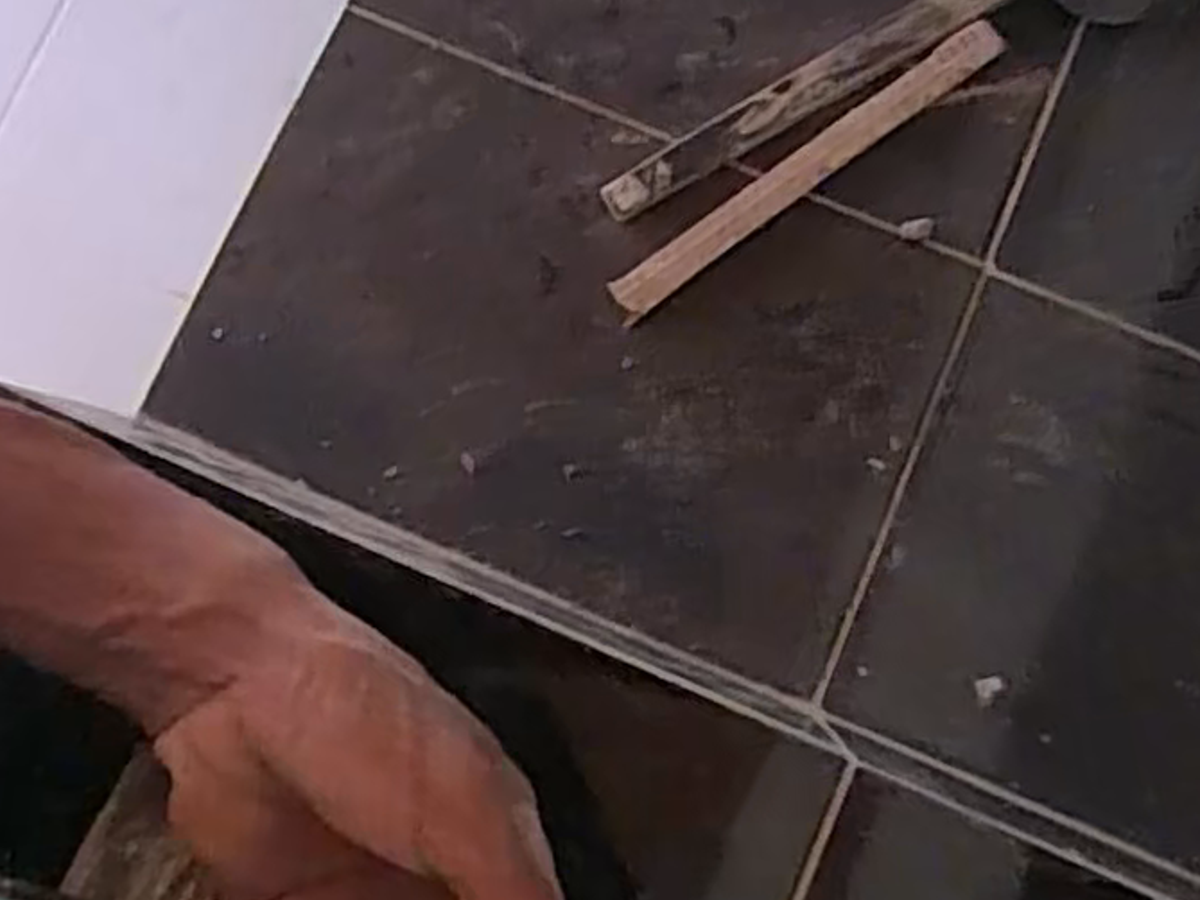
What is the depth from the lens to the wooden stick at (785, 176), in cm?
49.9
